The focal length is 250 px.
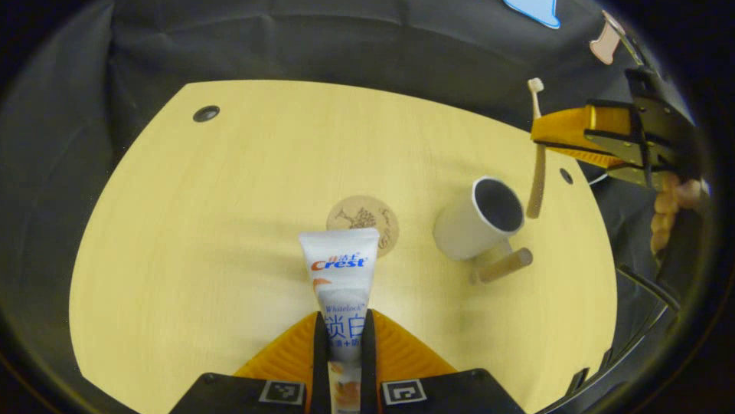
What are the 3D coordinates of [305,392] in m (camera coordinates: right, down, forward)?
(-0.018, 0.072, 0.058)

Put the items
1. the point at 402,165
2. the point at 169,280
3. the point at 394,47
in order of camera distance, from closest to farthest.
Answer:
the point at 169,280 < the point at 402,165 < the point at 394,47

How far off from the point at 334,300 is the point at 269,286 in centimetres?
16.2

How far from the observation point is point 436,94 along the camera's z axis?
58.6 cm

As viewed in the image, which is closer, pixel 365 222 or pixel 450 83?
pixel 365 222

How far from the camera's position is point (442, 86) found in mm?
560

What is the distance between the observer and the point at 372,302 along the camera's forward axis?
256 millimetres

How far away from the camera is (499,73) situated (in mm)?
496

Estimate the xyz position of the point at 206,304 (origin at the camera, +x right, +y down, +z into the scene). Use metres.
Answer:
(-0.180, 0.128, 0.214)

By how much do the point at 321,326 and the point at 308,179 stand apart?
0.253 meters

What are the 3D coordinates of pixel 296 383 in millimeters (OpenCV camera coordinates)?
(-23, 71, 62)

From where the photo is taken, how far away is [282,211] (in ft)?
0.983

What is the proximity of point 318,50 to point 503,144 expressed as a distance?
495mm

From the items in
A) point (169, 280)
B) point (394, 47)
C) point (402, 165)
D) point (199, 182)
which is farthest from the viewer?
point (394, 47)

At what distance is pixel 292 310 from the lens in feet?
0.772

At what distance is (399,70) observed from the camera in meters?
0.532

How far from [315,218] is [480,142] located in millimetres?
368

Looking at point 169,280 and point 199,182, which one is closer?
point 169,280

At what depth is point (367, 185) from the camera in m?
0.346

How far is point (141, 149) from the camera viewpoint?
0.913 feet

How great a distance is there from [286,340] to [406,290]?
0.194 meters

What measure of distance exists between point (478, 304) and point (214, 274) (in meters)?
0.329

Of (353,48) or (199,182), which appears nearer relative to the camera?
(199,182)
